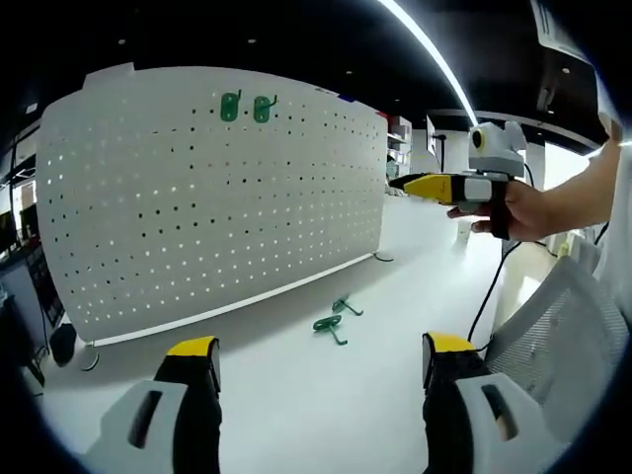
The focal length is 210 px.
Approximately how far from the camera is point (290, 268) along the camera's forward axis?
0.384 m

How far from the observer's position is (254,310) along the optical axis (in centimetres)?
32.6

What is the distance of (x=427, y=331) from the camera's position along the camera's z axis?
0.898ft

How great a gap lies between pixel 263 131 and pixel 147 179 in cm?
17.9

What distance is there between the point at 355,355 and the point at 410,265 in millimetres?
337

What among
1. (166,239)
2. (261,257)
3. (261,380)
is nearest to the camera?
(261,380)

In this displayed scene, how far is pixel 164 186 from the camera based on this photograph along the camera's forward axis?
20.6cm

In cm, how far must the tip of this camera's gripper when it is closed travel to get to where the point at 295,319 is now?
20.3

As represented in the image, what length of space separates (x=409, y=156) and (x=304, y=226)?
188.84 inches

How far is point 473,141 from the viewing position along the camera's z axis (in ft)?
0.642

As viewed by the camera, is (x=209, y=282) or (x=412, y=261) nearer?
(x=209, y=282)

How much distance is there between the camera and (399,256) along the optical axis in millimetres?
560

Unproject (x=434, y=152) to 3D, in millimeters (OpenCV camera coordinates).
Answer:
(1236, -958, 1859)

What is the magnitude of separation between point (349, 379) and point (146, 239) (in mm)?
309

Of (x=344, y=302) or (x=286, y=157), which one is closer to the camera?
(x=286, y=157)

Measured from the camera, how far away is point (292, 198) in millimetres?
346

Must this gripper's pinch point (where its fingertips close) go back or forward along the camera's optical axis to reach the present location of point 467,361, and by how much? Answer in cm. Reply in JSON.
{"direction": "back", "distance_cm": 6.2}

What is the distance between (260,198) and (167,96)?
8.44 inches

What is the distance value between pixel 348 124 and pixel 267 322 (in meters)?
0.398

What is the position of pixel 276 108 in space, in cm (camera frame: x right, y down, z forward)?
(-6.7, -20.8, 27.3)

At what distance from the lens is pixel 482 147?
0.180m

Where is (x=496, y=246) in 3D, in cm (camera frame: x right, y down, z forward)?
(75.5, 2.0, 65.4)

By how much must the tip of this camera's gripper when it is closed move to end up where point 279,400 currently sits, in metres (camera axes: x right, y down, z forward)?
(-0.040, 0.121, 0.051)

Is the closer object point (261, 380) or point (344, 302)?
point (261, 380)

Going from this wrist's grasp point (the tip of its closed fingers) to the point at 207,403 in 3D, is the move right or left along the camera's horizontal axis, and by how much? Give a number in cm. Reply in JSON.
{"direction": "left", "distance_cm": 3.9}

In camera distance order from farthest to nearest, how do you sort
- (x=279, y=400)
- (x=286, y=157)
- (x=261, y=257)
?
(x=261, y=257) → (x=286, y=157) → (x=279, y=400)

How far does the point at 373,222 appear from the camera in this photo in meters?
0.526
